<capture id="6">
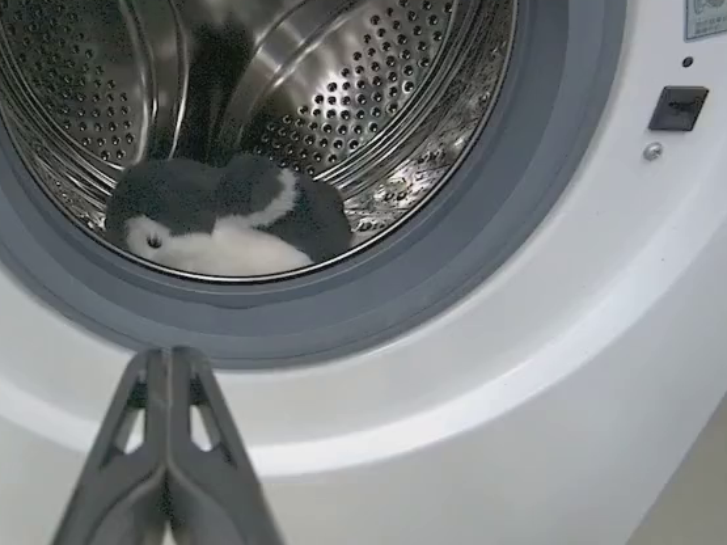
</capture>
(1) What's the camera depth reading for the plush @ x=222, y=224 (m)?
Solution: 0.44
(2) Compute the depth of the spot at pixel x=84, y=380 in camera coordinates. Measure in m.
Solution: 0.39
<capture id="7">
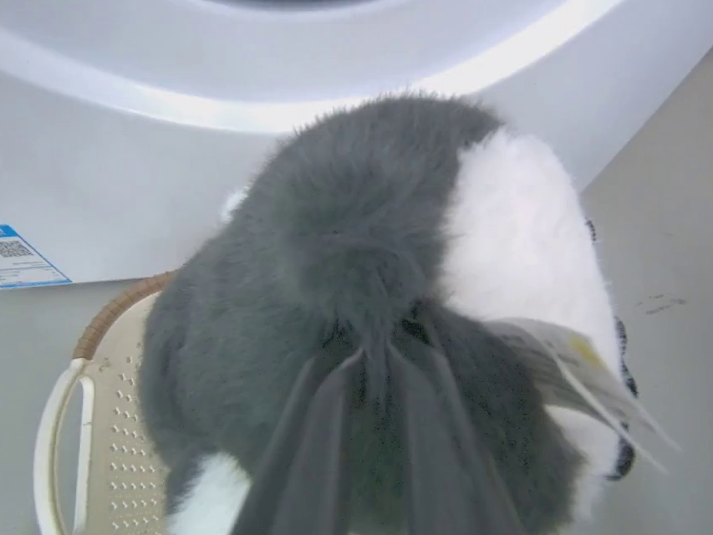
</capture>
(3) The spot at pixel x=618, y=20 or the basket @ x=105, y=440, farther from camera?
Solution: basket @ x=105, y=440
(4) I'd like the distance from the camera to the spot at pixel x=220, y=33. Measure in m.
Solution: 0.25
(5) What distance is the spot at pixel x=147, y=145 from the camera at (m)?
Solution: 0.29
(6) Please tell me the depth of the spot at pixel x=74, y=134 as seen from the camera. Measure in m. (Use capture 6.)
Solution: 0.39
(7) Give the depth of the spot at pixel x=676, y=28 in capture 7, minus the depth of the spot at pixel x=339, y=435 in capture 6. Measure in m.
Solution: -0.20
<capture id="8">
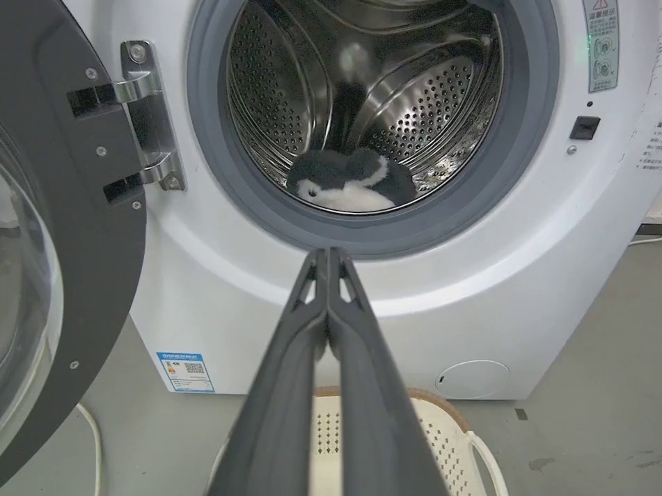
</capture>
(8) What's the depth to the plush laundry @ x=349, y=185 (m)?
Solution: 0.46
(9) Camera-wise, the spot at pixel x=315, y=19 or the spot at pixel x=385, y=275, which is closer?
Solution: spot at pixel x=315, y=19
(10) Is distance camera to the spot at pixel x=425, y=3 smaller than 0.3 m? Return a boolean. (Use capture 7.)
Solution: true
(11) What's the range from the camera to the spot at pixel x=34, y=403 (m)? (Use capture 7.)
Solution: 0.41
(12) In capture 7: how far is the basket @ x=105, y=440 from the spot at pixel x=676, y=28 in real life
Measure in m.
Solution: 0.48
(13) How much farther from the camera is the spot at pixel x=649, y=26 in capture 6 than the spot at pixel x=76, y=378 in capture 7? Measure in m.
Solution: 0.07
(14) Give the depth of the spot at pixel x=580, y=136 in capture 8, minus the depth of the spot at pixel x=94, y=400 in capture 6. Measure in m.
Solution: -0.08
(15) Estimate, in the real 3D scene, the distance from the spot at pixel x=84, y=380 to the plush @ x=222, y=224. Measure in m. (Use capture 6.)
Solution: 0.14
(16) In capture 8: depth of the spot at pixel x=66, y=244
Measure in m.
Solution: 0.27
